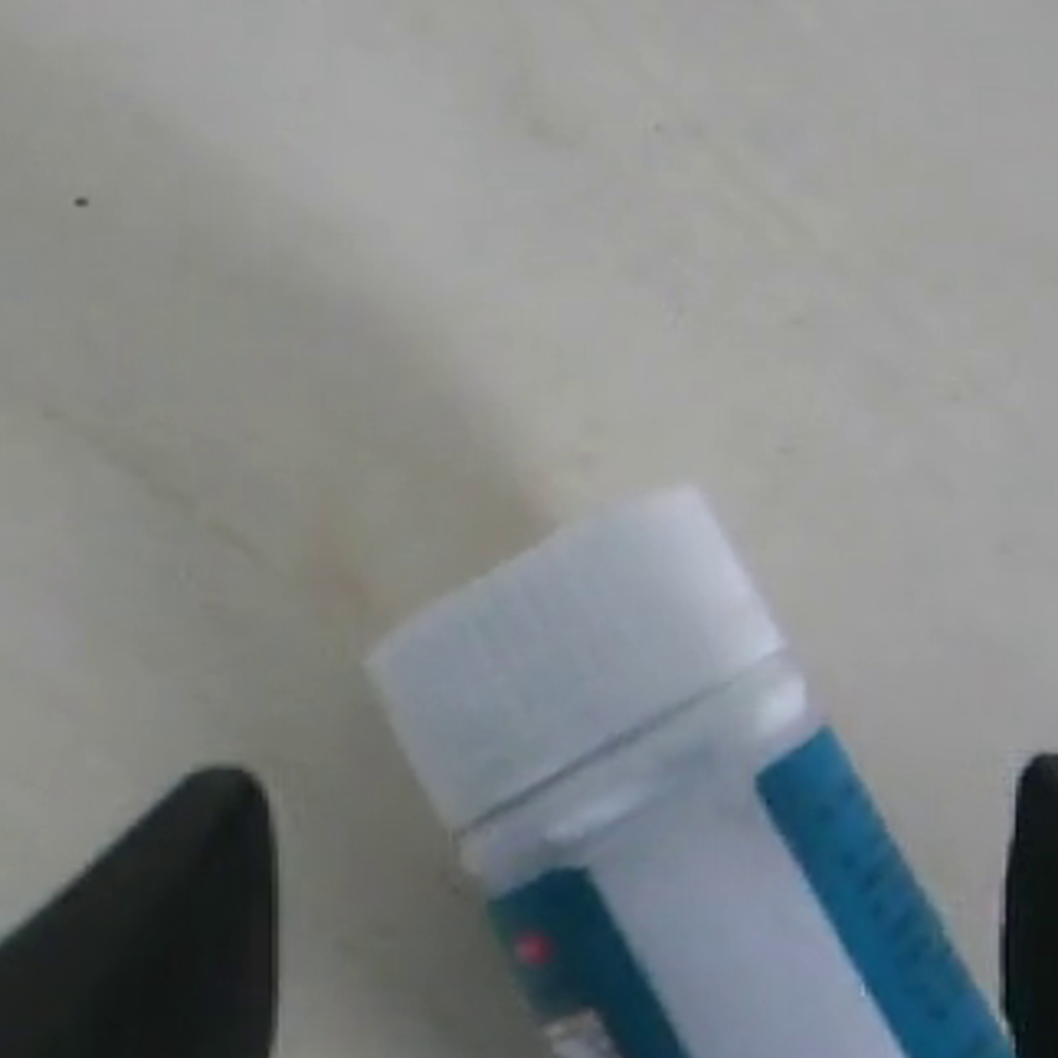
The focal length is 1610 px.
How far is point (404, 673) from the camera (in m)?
0.13
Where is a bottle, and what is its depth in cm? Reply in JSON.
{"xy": [712, 938], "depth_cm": 12.6}
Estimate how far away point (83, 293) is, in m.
0.18
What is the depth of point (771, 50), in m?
0.20
